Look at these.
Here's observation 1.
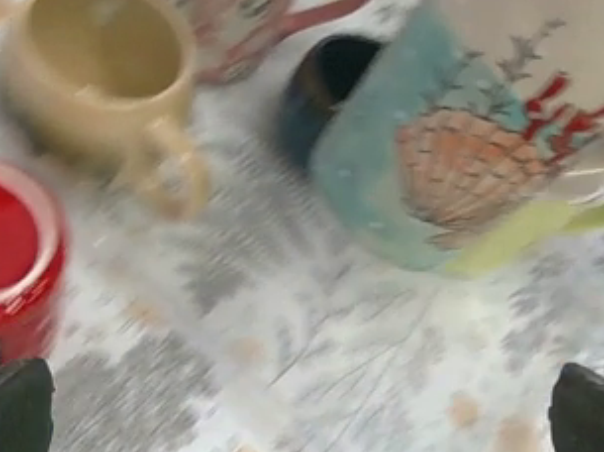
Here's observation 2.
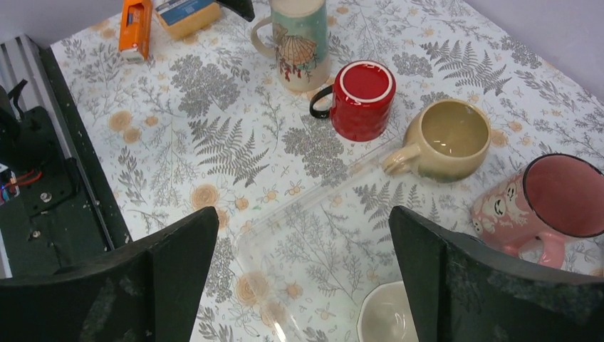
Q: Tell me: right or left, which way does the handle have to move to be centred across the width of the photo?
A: Left
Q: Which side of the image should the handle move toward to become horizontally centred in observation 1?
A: Right
